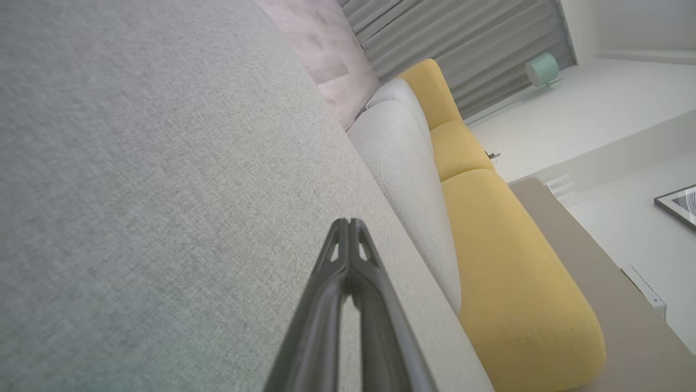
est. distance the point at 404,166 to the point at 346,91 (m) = 1.33
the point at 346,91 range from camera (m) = 1.87
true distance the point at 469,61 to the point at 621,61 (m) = 1.42
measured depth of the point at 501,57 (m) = 3.02
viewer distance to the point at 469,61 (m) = 3.09
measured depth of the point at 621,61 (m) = 2.37
